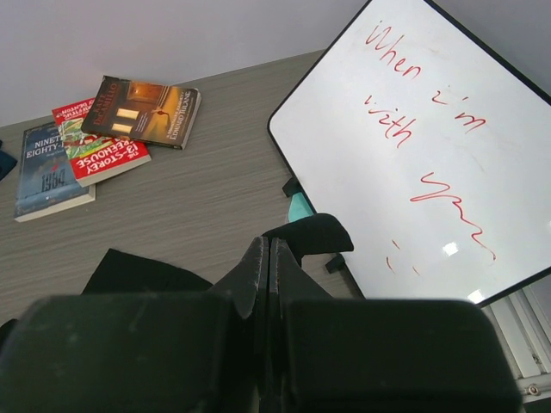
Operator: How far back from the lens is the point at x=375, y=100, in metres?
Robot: Roughly 0.458 metres from the viewpoint.
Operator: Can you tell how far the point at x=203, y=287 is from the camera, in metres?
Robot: Its depth is about 0.508 metres.
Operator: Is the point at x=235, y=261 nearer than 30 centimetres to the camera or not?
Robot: No
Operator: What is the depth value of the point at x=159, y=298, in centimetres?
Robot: It's roughly 3.5 centimetres from the lens.
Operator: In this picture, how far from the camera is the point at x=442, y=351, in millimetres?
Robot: 32 millimetres.
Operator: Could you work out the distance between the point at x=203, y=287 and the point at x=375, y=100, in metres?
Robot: They're about 0.367 metres apart.
